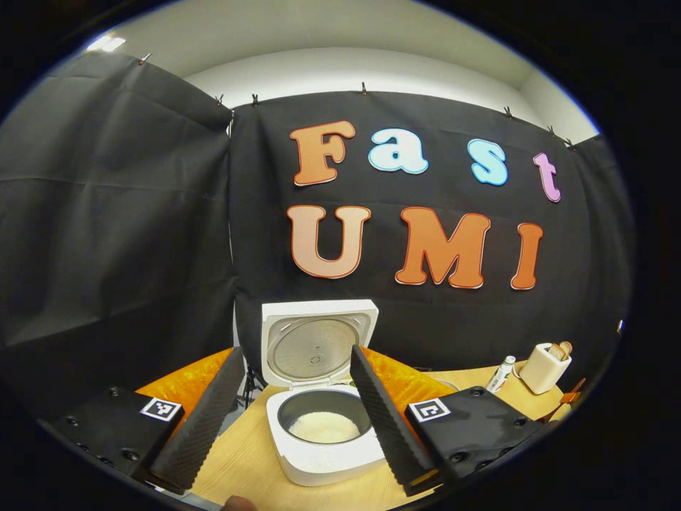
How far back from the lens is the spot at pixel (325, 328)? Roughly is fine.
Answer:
406 millimeters
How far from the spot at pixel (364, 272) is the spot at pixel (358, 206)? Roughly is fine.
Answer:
271 millimeters
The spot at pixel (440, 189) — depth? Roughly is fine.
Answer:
756 millimeters
